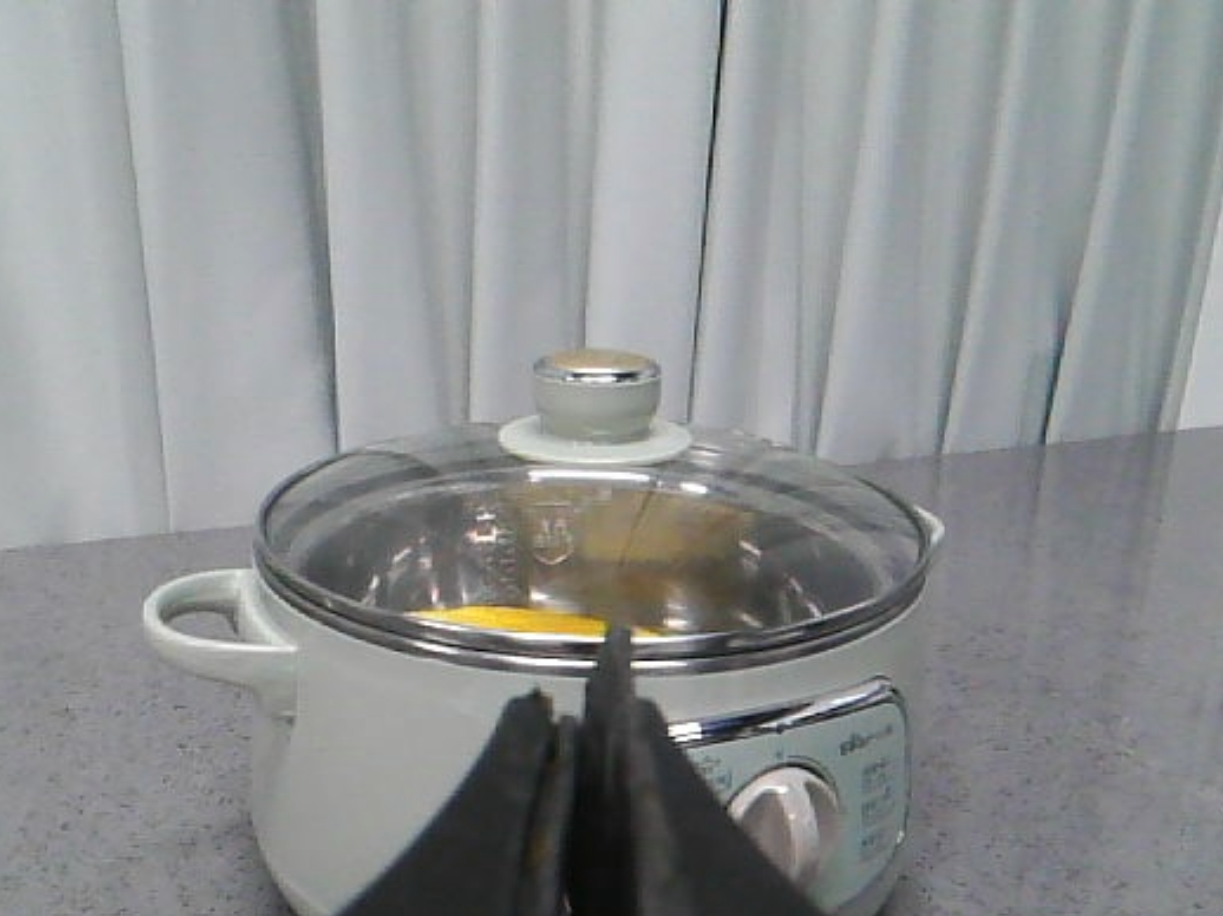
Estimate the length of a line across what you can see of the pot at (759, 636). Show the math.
Real size ≈ 24.2 cm
Edges: (147, 633), (919, 640)
Size in the image = √((919 - 147)² + (640 - 633)²) = 772 px
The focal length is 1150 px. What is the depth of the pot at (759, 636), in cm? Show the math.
Distance from the camera = focal length × real size / size in the image = 1150 × 24.2 / 772 = 36.0 cm
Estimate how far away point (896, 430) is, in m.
1.032
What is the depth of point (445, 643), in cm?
32.1
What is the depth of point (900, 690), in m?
0.369
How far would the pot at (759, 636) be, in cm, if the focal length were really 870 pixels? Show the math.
Distance from the camera = focal length × real size / size in the image = 870 × 24.2 / 772 = 27.3 cm
